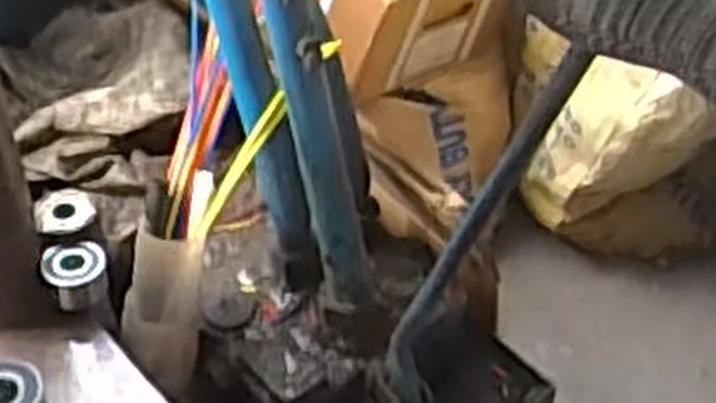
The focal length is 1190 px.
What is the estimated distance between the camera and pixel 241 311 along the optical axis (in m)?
0.81

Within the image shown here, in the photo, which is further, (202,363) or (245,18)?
(202,363)

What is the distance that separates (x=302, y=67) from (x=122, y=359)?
19.2 centimetres

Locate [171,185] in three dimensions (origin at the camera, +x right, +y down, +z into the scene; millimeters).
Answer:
(-117, -10, 750)

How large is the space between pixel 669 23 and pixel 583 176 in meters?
0.81

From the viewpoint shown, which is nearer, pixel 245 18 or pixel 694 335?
pixel 245 18

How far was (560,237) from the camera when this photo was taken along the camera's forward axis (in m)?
1.30

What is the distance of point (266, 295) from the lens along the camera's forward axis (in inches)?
32.05

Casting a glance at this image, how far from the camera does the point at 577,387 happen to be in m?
1.21

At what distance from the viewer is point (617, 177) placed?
1.16 m

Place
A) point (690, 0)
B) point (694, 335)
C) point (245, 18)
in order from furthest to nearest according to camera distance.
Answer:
point (694, 335) → point (245, 18) → point (690, 0)

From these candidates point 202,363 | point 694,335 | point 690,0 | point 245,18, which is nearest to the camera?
point 690,0

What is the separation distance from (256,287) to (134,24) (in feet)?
1.05

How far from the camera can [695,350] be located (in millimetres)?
1263

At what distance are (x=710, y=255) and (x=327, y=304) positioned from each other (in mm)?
710

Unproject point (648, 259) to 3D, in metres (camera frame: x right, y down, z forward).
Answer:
(0.329, 0.066, 1.331)

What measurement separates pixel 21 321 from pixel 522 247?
2.437 feet

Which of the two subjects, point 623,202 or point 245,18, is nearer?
point 245,18

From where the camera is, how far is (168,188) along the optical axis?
750 mm

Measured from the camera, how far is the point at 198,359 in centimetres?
78.1

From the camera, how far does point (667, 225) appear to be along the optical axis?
1.32m

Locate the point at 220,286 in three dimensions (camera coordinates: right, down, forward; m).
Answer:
(-0.095, 0.059, 0.829)

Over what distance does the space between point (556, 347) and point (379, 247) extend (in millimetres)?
478
